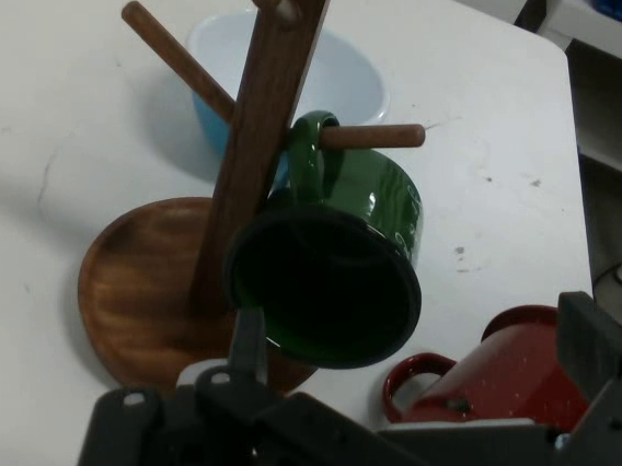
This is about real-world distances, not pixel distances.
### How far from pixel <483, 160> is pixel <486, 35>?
about 225 mm

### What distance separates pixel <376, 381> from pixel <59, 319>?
about 176 mm

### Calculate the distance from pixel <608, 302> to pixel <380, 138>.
about 1261 mm

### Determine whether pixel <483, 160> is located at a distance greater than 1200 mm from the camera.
no

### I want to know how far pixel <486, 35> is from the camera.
about 732 mm

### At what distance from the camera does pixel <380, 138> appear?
about 277 mm

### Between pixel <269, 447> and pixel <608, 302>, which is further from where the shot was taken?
pixel <608, 302>

